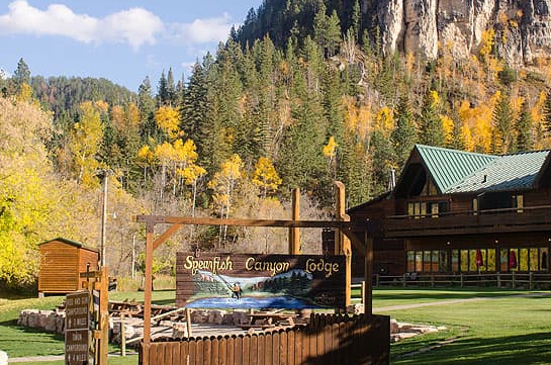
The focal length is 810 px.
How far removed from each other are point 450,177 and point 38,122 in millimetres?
27487

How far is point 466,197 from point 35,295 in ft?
91.8

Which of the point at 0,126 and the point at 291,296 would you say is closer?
the point at 291,296

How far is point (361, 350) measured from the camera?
665 inches

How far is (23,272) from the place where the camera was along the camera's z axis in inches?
1670

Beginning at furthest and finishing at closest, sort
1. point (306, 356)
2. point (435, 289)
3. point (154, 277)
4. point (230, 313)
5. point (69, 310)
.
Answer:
point (154, 277) → point (435, 289) → point (230, 313) → point (306, 356) → point (69, 310)

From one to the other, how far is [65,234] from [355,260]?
851 inches

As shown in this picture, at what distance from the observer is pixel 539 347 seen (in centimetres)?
1845

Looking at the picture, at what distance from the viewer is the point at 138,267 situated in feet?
221

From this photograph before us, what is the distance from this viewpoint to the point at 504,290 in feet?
135

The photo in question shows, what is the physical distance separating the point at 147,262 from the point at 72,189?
39832 mm

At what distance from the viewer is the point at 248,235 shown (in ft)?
234

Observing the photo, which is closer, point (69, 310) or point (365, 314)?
point (69, 310)

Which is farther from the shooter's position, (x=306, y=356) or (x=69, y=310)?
(x=306, y=356)

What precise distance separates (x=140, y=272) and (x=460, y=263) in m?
26.8

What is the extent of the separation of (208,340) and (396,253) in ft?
146

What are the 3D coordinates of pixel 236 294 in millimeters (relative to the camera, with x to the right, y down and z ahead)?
(-805, 2298, 16659)

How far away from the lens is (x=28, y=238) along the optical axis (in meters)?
44.6

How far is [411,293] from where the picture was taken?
4080 cm

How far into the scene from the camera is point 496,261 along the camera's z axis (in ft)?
169

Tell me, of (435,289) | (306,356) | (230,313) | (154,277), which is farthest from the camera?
(154,277)

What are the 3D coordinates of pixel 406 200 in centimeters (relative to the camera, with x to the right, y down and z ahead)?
(954, 132, 5833)

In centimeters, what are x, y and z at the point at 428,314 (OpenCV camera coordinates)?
(517, 448, 2733)
